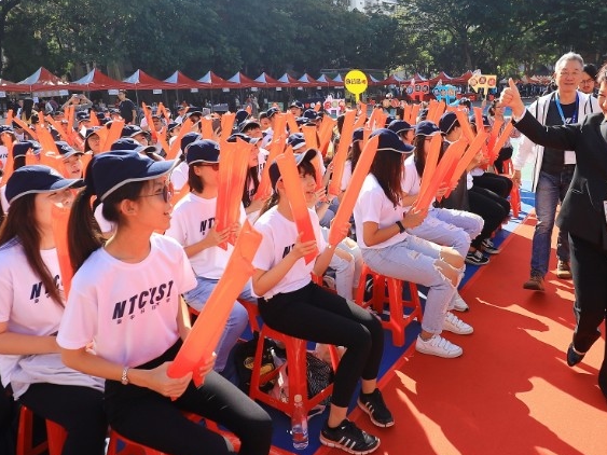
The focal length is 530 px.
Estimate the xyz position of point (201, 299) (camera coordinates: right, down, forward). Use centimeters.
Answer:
(-62, 43, 324)

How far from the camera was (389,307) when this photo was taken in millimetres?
4128

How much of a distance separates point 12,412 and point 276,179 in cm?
186

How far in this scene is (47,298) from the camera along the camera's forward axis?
89.7 inches

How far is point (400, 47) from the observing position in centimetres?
3608

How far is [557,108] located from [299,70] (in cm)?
3185

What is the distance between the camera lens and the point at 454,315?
415 cm

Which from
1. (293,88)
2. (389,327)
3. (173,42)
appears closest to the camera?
(389,327)

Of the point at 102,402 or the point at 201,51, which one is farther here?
the point at 201,51

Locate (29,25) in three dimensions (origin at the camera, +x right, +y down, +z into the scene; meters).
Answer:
(-11.83, -8.75, 22.71)

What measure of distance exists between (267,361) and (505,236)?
410cm

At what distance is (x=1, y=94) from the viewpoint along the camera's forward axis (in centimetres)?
1987

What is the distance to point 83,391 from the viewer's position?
7.07 feet

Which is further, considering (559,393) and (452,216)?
(452,216)

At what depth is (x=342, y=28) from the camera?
33.8 metres

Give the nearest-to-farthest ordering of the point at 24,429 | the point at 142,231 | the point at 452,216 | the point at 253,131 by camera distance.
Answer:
the point at 142,231
the point at 24,429
the point at 452,216
the point at 253,131

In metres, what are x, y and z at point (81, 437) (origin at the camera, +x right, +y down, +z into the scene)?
(-0.83, 0.78, 2.03)

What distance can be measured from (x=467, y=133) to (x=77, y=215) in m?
3.22

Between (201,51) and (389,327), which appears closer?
(389,327)

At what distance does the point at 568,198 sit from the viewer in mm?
2990

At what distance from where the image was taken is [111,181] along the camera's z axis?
1.86 metres

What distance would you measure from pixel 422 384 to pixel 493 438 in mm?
593
